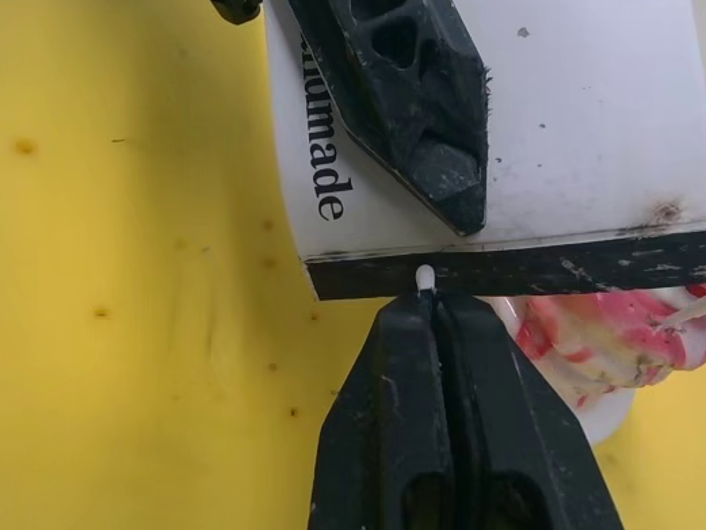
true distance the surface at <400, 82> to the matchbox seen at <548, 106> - 29 millimeters
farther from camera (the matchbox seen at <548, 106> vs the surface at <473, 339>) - The matchbox seen at <548, 106>
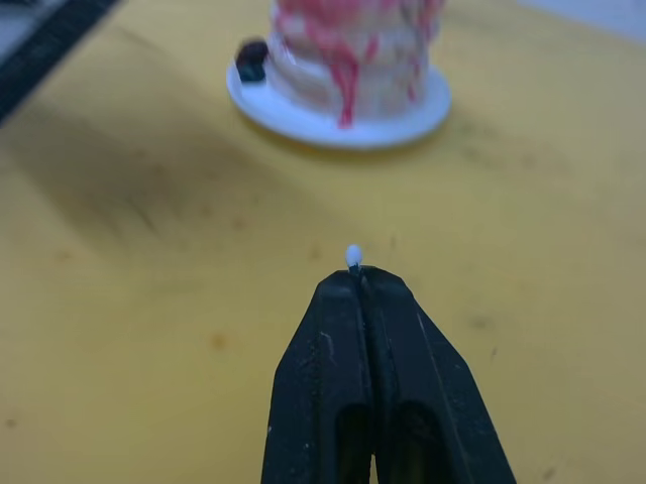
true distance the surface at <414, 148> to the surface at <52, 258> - 169 millimeters
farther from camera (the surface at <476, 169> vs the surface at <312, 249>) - The surface at <476, 169>
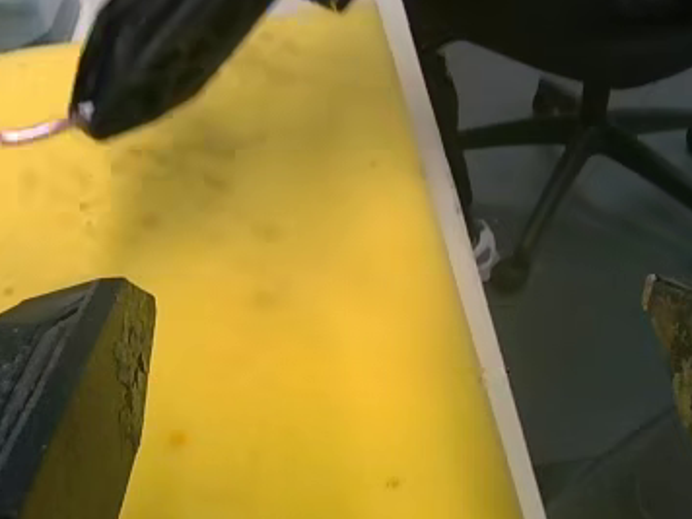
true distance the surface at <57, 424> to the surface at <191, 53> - 151 millimeters
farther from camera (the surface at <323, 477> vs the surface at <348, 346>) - The surface at <348, 346>
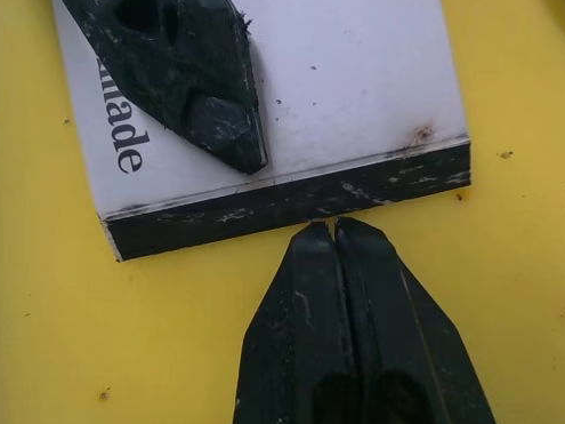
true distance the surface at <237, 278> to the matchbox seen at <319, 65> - 52 millimeters
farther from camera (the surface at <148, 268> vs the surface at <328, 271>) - The surface at <148, 268>
